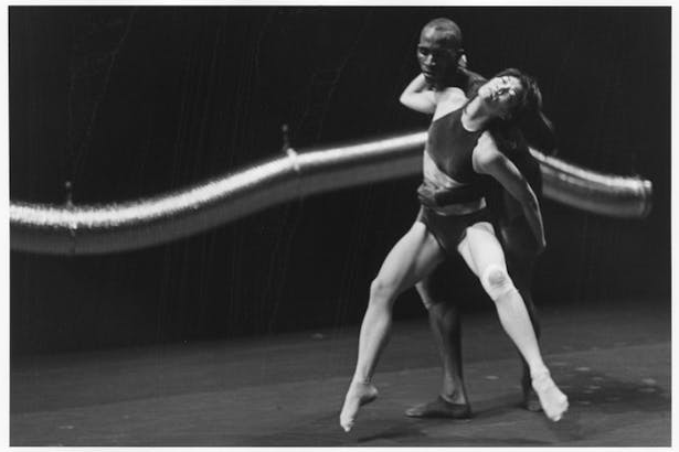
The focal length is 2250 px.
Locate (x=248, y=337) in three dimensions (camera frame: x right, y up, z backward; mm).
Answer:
(-466, -576, -11563)

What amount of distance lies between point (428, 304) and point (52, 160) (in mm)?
2030

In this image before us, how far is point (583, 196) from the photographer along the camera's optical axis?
1183 centimetres

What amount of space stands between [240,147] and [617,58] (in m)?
2.04

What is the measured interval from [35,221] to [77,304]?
472mm

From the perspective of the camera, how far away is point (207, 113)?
11345 mm

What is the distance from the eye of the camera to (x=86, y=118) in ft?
37.1

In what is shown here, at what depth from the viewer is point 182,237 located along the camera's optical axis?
37.7 ft

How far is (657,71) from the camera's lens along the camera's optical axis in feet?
38.3

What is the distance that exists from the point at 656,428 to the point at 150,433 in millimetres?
2441

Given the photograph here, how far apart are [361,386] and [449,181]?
1.06 meters

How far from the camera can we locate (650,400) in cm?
1123

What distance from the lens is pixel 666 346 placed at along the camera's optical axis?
38.4 ft

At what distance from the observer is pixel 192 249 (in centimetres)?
1148

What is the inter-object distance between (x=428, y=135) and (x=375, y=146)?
2.42 feet

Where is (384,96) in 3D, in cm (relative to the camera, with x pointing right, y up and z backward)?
(23, 66, -1136)

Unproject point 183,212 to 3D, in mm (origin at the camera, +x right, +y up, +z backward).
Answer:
(-791, 70, -11420)

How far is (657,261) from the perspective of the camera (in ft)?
38.4
